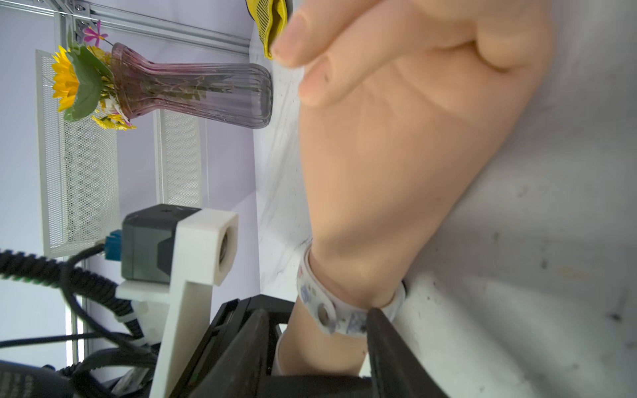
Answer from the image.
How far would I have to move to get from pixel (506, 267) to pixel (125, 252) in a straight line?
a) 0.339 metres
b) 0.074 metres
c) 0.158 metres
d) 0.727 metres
c)

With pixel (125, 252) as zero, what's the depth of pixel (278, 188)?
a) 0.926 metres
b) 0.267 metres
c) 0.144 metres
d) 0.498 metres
b)

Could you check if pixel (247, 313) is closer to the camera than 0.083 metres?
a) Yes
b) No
b)

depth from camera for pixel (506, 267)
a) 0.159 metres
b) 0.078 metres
b)

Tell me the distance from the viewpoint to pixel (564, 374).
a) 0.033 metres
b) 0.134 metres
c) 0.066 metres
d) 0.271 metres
c)

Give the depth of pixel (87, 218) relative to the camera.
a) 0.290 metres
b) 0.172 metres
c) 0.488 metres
c)

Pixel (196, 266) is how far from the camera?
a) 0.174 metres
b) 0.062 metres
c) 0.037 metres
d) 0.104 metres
d)

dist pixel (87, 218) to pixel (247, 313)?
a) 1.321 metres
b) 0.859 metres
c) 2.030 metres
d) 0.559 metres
d)

